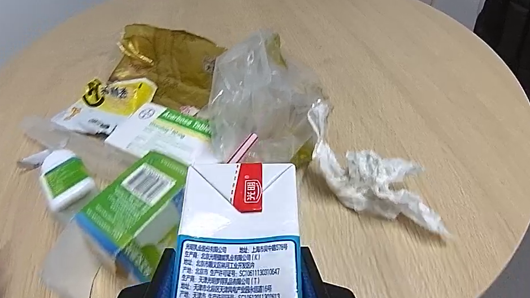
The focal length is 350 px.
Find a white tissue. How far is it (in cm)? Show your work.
Location: (361, 186)
Edges: (354, 210), (388, 158)
Apparent size = √((388 - 354)² + (210 - 158)²) = 62 px
Real size ≈ 4.3 cm
Depth = focal length × real size / apparent size = 350 × 4.3 / 62 = 24.3 cm
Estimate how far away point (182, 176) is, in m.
0.209
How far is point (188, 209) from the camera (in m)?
0.117
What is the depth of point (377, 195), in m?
0.221
